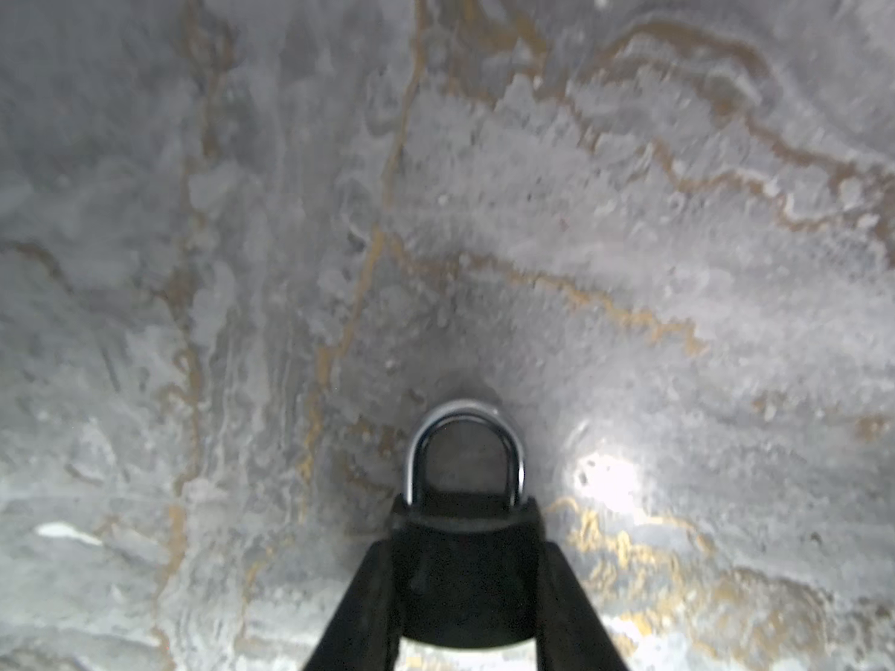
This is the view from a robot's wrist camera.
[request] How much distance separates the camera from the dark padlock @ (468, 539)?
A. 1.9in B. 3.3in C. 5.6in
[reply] B
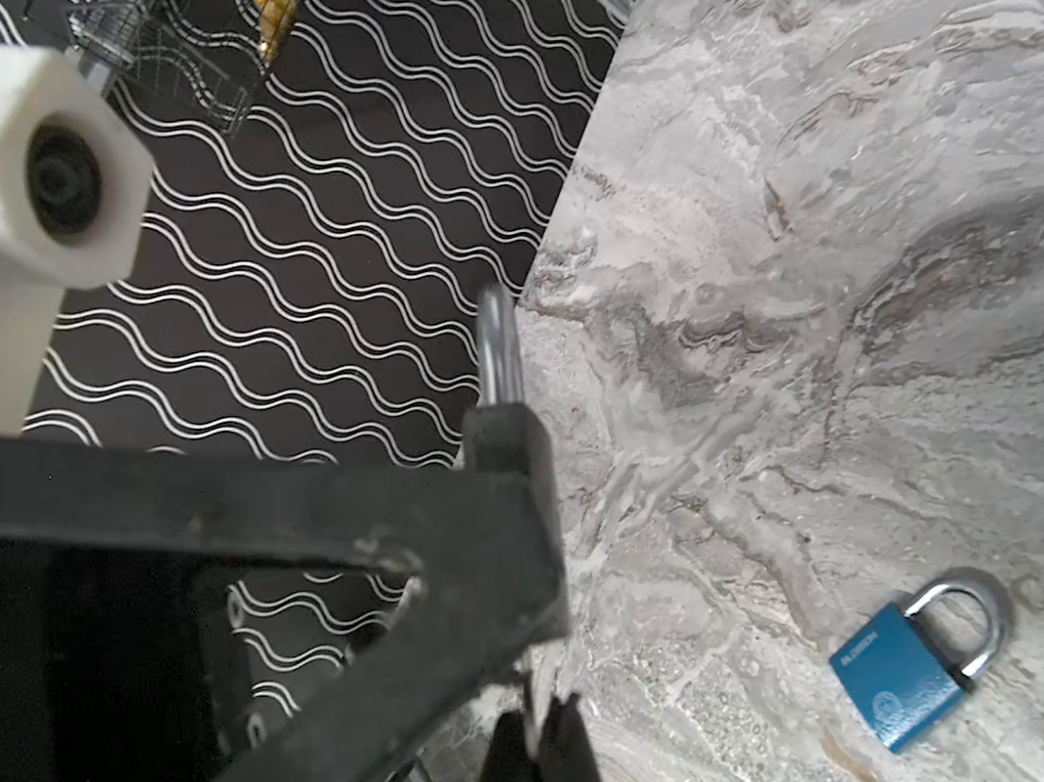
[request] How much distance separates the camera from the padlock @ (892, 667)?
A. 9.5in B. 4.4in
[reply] A
